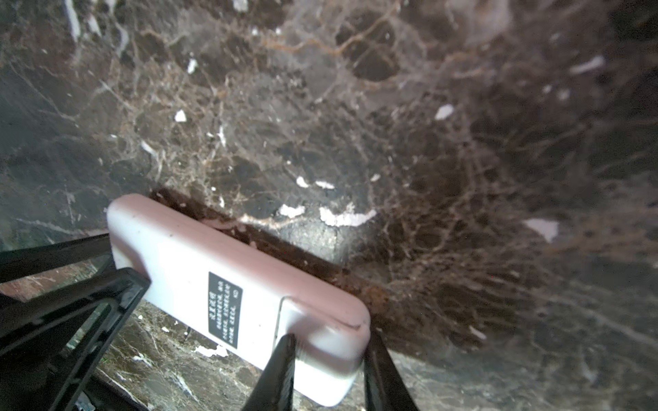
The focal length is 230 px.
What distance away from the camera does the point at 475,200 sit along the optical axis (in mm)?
68

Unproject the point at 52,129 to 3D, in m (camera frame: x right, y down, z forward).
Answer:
(-0.159, -0.046, 0.134)

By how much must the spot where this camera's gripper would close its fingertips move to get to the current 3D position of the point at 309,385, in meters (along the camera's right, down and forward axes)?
(-0.006, 0.017, 0.002)

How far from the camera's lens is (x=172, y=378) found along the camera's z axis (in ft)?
0.625

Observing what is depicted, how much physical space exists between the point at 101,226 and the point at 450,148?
7.98 inches

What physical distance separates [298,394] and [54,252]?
144 millimetres

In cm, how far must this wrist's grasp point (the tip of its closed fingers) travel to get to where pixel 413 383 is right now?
4.3

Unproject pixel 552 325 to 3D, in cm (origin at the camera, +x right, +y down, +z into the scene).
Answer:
(7.1, 3.2, 7.2)

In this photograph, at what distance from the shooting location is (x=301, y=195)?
8.9 centimetres

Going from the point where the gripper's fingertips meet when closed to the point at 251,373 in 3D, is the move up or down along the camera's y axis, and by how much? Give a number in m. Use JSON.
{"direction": "down", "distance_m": 0.043}

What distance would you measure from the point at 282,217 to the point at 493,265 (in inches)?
2.98

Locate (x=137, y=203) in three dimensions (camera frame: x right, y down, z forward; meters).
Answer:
(-0.089, -0.004, 0.108)

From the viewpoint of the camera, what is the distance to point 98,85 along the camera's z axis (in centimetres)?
10.9

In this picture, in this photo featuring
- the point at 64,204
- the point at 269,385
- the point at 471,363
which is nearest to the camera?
the point at 269,385

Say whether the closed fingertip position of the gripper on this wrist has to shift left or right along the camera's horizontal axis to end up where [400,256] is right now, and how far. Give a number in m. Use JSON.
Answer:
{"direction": "right", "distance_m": 0.028}

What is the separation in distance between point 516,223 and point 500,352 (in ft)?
0.151

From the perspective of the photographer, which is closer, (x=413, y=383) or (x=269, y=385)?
(x=269, y=385)

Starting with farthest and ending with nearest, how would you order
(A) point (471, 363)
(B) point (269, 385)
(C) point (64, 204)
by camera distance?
(C) point (64, 204) → (A) point (471, 363) → (B) point (269, 385)

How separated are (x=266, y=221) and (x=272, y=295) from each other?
2.9 cm

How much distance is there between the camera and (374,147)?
7.4 centimetres

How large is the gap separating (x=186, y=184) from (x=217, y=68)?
0.052 metres

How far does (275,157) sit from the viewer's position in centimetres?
8.8

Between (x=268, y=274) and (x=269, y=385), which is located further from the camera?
(x=268, y=274)

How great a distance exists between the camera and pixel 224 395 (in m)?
0.167

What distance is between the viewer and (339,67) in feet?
0.228

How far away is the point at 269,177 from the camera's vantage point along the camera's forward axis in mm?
91
